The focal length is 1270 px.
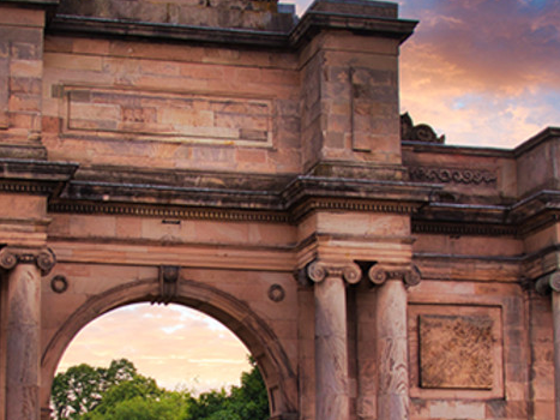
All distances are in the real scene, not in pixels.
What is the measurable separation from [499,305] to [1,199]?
9.66 meters

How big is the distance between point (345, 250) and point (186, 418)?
43599 millimetres

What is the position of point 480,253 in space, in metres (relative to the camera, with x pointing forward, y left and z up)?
(24.50, -3.79, -0.84)

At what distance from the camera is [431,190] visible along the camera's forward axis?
22658 mm

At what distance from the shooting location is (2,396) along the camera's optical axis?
2059 cm

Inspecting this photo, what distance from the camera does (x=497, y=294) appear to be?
24423 mm

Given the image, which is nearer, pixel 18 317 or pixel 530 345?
pixel 18 317

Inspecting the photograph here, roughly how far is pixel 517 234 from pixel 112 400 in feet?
181

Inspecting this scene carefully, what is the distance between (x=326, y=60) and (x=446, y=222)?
390 centimetres

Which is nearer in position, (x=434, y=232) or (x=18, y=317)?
(x=18, y=317)

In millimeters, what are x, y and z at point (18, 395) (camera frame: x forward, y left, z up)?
(20148, 4209, -2978)

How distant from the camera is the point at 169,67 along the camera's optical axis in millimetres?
23387

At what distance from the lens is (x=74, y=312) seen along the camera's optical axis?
21.9 m

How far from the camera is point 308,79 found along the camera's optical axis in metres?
23.7

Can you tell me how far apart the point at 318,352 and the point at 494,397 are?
408cm

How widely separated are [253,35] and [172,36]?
1.54 metres

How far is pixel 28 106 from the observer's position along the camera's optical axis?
21.5m

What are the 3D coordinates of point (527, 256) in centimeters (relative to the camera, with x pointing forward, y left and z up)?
(2448, -466, -89)

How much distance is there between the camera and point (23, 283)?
812 inches

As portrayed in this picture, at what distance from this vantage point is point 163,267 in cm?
2238
